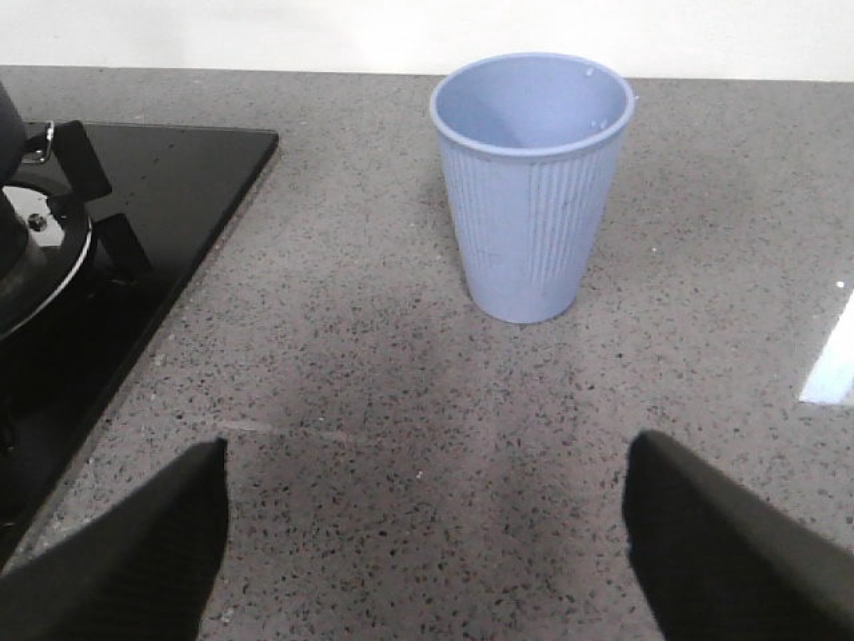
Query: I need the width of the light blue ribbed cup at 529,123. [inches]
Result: 2.9 inches
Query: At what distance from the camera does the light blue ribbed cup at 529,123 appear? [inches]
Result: 12.4 inches
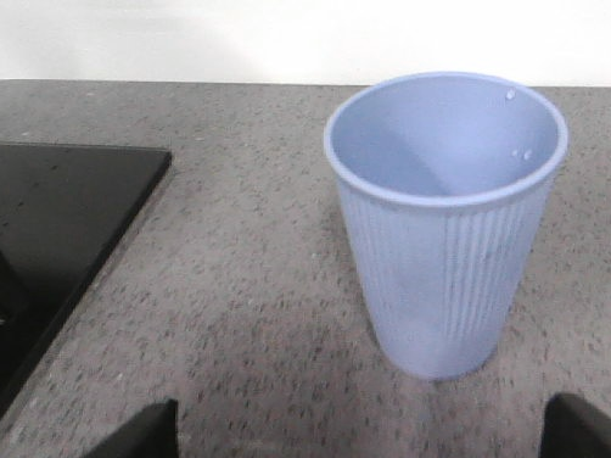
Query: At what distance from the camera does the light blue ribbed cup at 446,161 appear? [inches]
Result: 10.1 inches
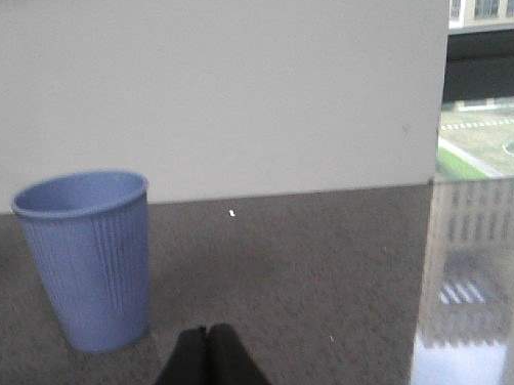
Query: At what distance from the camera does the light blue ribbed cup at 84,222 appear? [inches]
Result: 11.1 inches
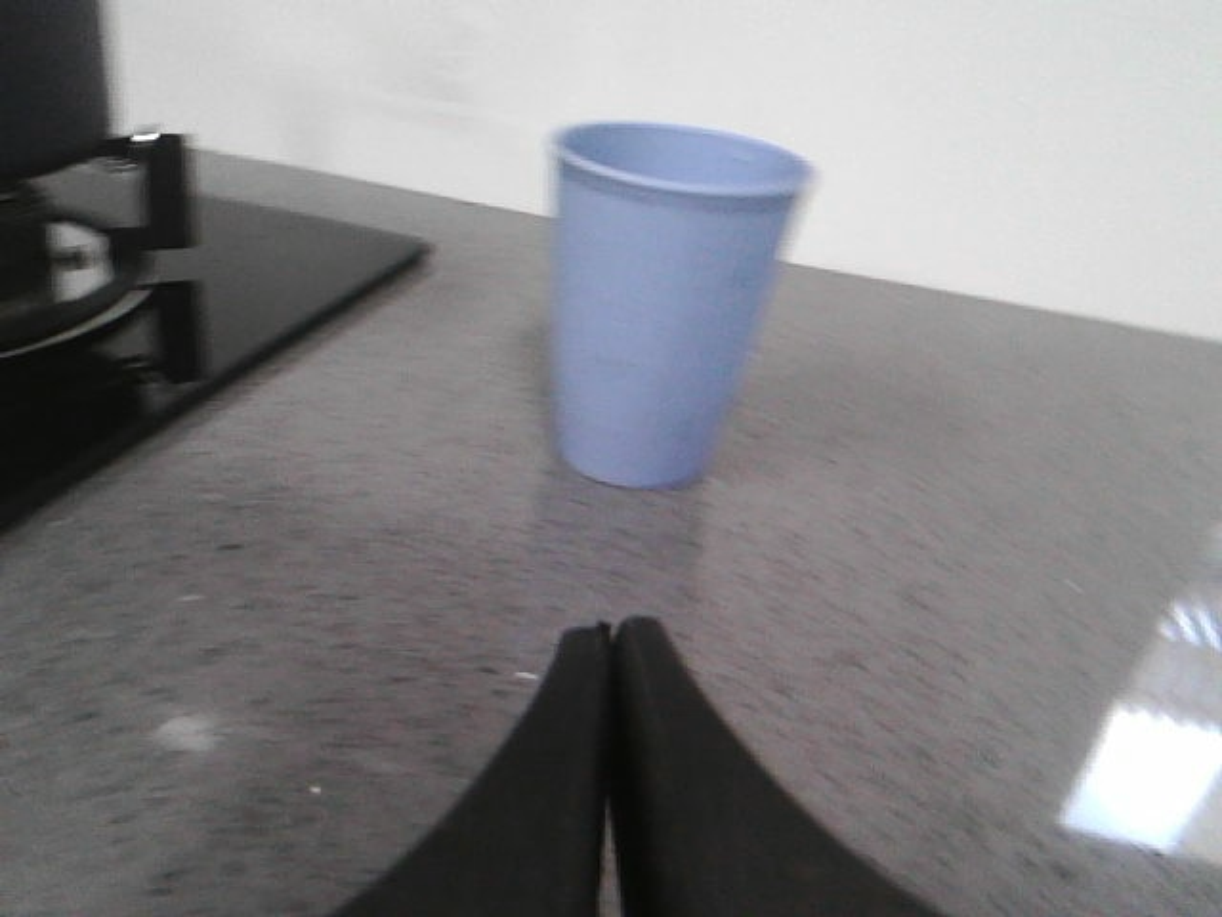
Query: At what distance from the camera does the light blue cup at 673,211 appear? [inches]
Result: 10.2 inches
